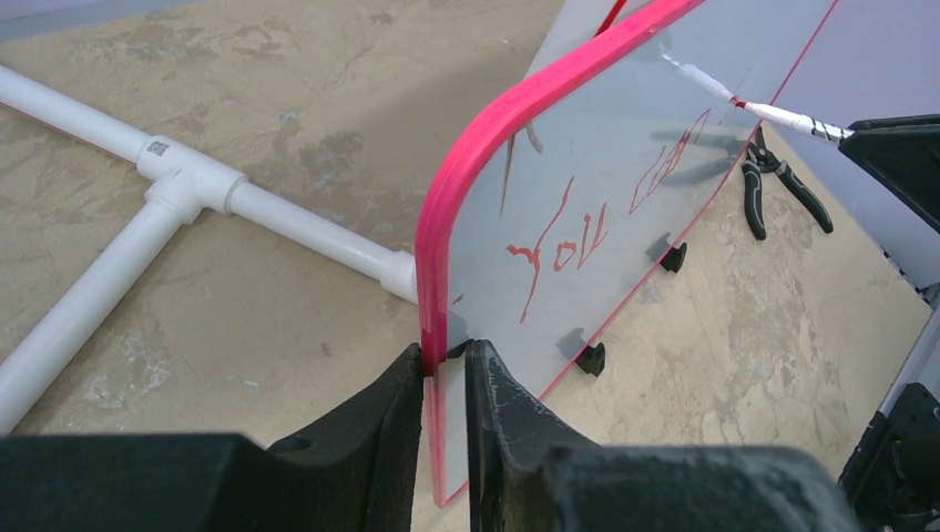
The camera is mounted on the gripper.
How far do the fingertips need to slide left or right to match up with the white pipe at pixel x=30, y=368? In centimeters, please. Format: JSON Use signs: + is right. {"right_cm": -24.8}
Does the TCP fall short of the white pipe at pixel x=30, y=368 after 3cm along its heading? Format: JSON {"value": true}
